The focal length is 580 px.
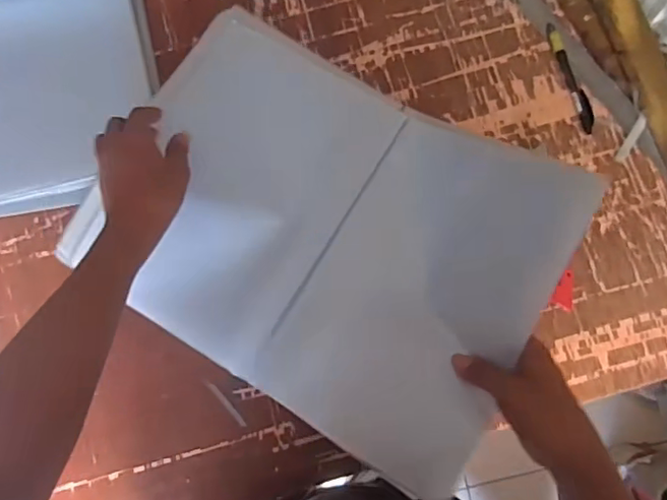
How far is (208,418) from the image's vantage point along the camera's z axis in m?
0.62

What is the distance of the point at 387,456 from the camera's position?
0.57 m

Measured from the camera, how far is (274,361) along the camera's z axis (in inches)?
24.26

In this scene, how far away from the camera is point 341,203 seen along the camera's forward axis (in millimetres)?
633

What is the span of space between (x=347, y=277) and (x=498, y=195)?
0.18m

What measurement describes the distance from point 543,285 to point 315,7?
418mm

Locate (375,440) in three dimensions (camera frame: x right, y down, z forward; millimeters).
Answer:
(42, 192, 581)

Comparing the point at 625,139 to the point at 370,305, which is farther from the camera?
the point at 625,139

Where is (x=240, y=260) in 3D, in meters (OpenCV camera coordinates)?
(-0.103, 0.012, 0.633)

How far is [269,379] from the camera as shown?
0.61 meters

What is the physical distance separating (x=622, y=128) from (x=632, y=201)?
0.275 ft

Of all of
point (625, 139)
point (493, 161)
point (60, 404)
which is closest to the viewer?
point (60, 404)

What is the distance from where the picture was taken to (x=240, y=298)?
62.9cm

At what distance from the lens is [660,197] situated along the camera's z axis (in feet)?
2.21

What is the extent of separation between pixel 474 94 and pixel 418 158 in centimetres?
12.5

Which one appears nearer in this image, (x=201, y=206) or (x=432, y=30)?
(x=201, y=206)

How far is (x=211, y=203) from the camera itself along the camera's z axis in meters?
0.63

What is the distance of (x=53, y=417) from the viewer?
15.15 inches

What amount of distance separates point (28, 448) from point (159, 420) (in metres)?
0.25

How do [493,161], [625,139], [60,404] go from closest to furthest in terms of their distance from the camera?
[60,404] → [493,161] → [625,139]

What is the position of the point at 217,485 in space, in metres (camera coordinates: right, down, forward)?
(-0.125, 0.253, 0.612)

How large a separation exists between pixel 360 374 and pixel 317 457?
10.1cm
